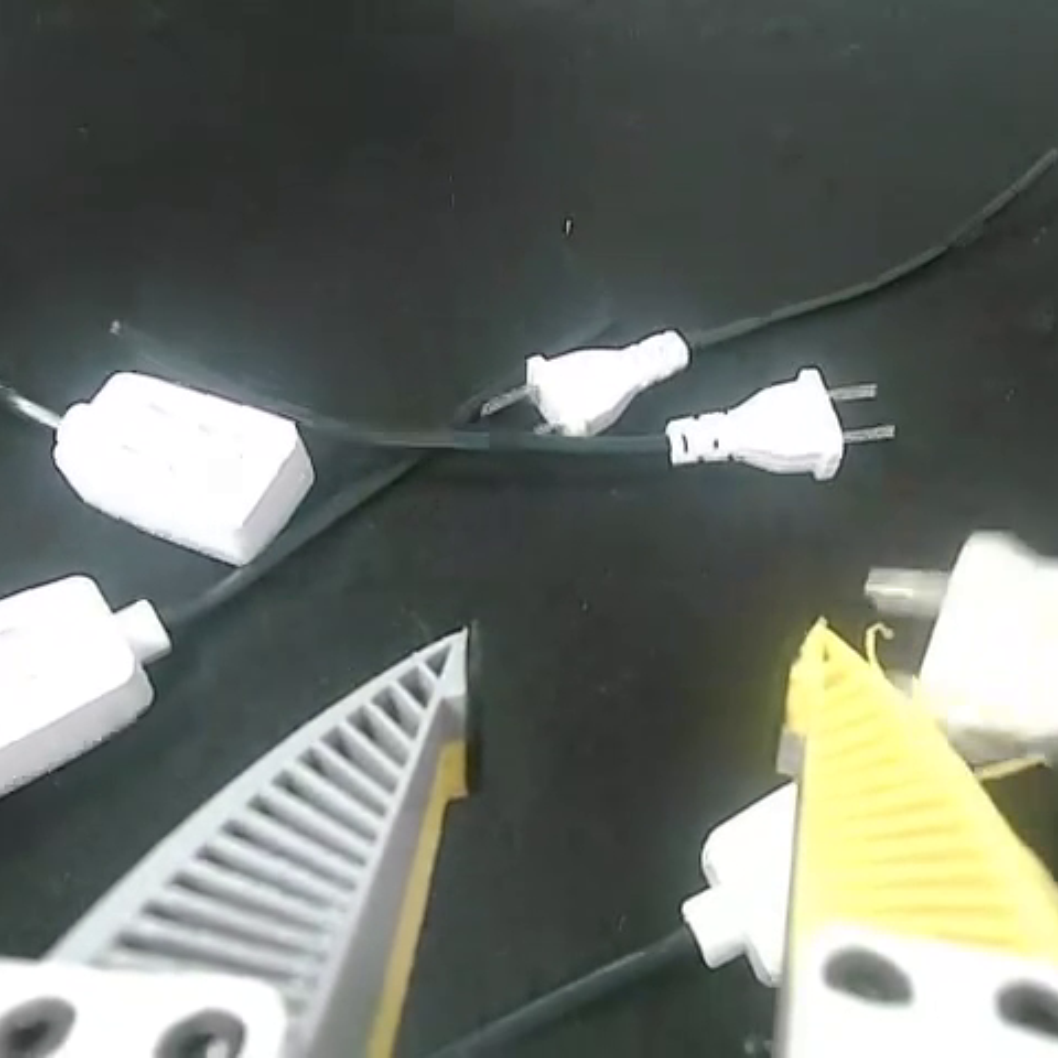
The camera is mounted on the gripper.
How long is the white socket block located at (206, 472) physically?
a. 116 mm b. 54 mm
b.
